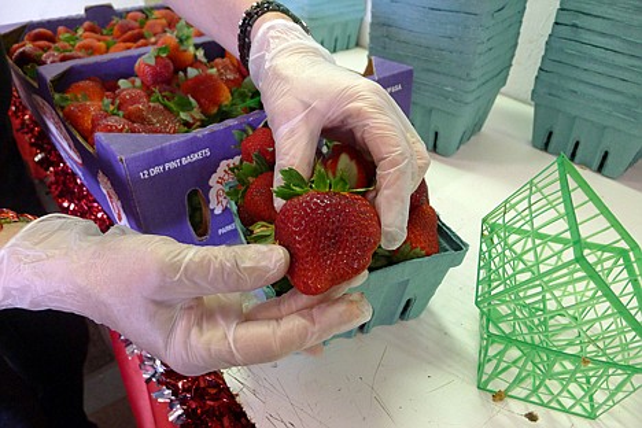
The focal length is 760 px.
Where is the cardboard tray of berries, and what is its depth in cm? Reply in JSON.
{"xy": [162, 133], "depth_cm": 71.3}
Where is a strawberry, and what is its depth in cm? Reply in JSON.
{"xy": [324, 231], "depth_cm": 49.7}
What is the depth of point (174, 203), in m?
0.666
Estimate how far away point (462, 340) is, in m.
0.622
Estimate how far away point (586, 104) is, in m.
0.806
